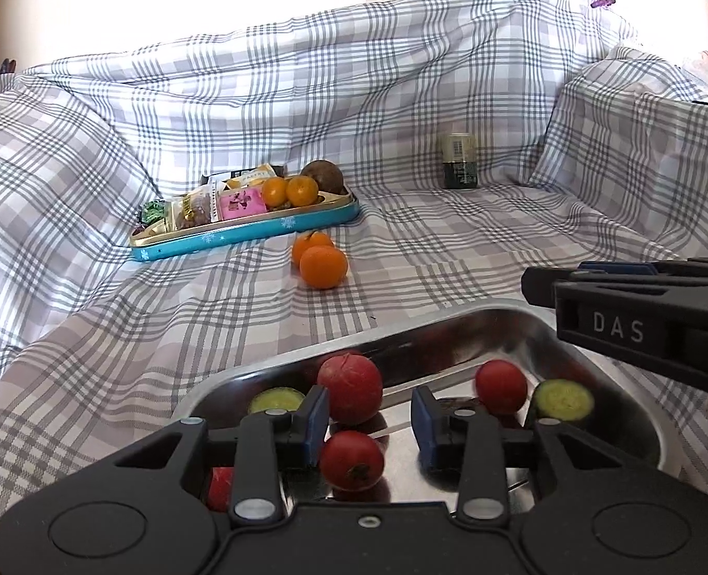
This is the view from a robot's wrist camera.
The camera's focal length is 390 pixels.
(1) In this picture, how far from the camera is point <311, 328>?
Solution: approx. 10.9 in
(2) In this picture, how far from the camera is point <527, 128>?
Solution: approx. 22.1 in
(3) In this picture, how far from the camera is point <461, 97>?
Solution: approx. 22.0 in
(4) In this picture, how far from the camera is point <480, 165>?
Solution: approx. 23.9 in
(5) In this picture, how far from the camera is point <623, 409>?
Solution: approx. 6.4 in
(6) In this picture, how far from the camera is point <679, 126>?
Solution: approx. 11.0 in
